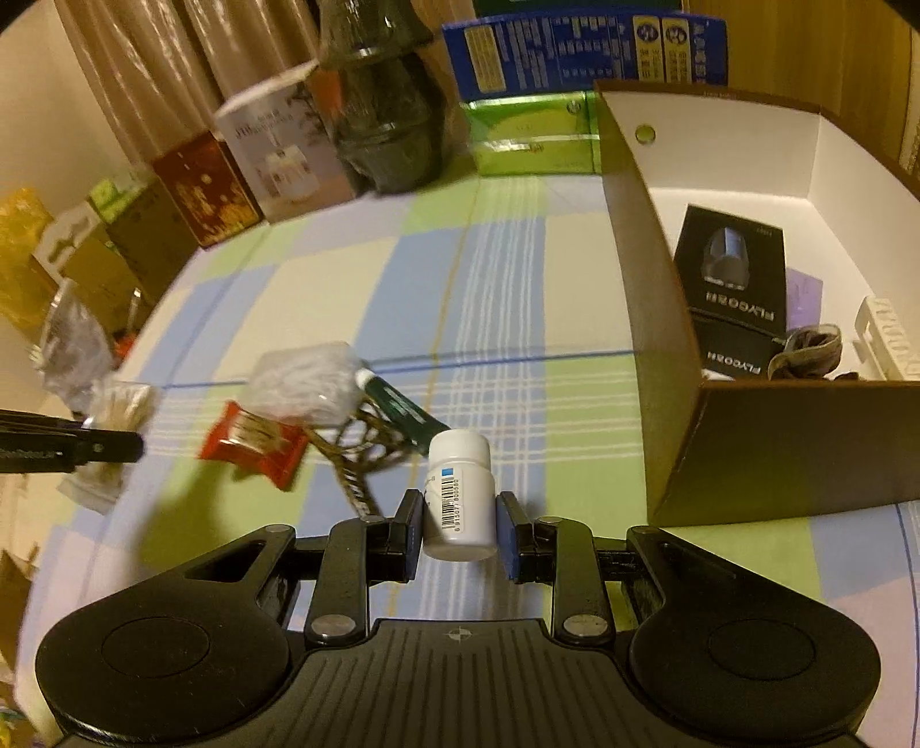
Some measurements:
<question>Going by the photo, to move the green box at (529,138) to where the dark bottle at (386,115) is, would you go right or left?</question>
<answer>left</answer>
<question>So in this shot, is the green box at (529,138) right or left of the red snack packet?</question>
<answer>right</answer>
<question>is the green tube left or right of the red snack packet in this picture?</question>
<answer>right</answer>
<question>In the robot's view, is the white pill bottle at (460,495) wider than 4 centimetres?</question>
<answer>No.</answer>
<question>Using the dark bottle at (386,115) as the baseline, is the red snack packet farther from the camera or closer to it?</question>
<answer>closer</answer>
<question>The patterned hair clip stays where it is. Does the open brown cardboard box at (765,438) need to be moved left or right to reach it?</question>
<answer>left</answer>
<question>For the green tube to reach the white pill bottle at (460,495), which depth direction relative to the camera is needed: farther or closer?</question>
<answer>closer</answer>
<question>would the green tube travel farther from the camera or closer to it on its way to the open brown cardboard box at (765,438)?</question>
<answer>closer</answer>
